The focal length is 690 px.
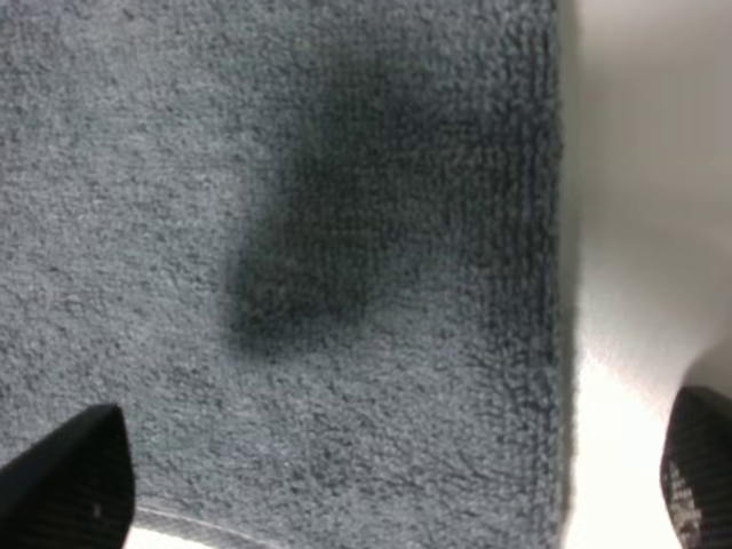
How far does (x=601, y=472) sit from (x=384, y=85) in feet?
0.262

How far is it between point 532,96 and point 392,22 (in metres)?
0.026

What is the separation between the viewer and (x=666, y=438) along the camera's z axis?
11.9cm

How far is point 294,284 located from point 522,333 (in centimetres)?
4.5

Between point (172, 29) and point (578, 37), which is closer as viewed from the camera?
point (578, 37)

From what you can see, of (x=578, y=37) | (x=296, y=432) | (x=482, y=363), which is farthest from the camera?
(x=296, y=432)

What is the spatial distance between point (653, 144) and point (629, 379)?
0.040 m

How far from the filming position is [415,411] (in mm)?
136

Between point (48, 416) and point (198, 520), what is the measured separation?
0.047 m

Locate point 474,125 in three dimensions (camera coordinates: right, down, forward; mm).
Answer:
(18, -25, 116)

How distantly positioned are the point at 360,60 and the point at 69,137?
0.069 m

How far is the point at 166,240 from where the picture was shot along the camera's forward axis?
5.81 inches

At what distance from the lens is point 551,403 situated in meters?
0.125

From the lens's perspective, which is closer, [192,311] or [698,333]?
[698,333]

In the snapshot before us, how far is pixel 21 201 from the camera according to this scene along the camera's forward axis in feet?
0.525

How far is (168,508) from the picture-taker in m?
0.170

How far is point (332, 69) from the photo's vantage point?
12.3cm

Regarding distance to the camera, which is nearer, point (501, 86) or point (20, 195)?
point (501, 86)

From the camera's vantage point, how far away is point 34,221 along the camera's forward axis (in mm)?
160

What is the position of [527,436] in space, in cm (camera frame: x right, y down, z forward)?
(3.0, 3.0, 12.8)

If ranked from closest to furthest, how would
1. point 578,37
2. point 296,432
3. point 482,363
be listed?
point 578,37 → point 482,363 → point 296,432

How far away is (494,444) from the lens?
0.431ft

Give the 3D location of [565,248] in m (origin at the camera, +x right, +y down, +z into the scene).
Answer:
(0.034, -0.004, 0.118)
